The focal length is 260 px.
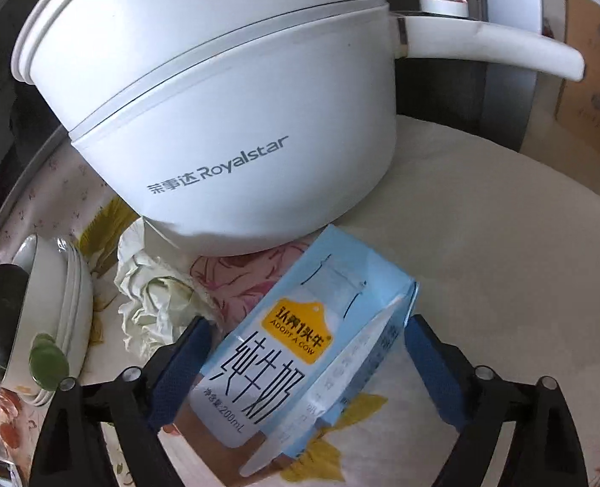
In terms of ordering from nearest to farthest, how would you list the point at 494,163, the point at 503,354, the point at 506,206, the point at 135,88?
1. the point at 135,88
2. the point at 503,354
3. the point at 506,206
4. the point at 494,163

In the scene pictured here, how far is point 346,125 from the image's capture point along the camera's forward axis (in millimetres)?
112

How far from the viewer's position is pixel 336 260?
0.113m

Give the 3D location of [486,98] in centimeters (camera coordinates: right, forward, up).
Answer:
(23.4, 23.0, 18.7)

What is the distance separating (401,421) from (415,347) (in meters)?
0.039

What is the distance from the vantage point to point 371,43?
0.093 meters

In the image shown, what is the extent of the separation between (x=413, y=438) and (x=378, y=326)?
0.059 m

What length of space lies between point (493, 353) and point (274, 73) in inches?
6.14

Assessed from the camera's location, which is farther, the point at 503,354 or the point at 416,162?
the point at 416,162

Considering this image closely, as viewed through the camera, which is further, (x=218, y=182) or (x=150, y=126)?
(x=218, y=182)

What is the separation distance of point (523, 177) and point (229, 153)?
207 mm

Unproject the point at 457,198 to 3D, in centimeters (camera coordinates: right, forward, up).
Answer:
(10.5, 15.0, 3.0)

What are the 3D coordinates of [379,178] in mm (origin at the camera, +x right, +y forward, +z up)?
(52, 163, 43)

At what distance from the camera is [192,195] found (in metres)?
0.110

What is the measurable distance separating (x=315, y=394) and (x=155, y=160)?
0.116 m

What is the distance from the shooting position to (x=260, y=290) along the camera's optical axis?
0.499 feet

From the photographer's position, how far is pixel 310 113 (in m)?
0.098

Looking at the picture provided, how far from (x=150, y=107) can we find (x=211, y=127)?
26 mm

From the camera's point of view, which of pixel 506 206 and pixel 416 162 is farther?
pixel 416 162

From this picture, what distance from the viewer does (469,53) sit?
11.6 cm

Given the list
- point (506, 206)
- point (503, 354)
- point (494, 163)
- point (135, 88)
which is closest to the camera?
point (135, 88)

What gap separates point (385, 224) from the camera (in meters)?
0.154

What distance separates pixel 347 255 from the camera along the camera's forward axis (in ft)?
0.368
